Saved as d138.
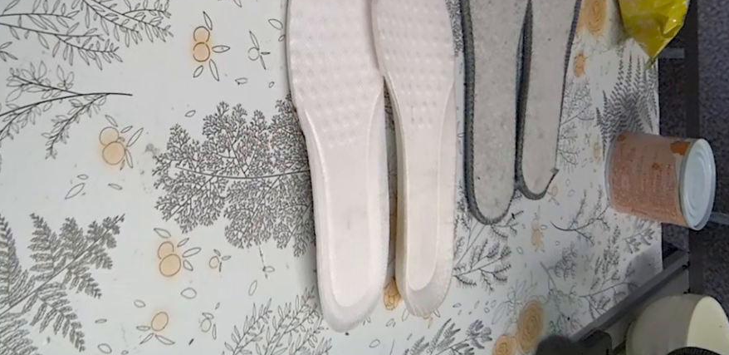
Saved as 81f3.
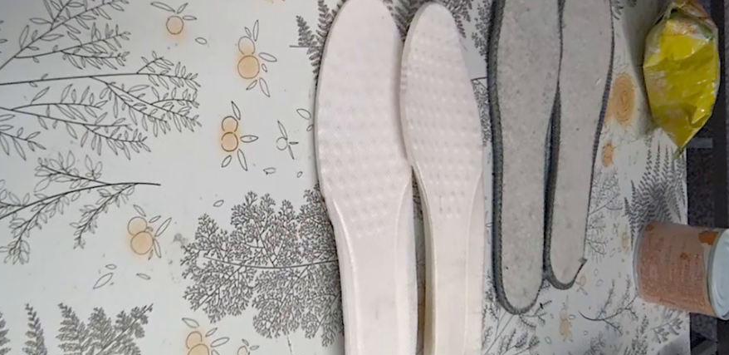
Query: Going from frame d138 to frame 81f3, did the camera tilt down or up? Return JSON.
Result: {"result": "up"}
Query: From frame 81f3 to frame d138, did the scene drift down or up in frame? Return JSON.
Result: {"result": "up"}
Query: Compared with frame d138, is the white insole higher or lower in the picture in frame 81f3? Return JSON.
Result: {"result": "lower"}
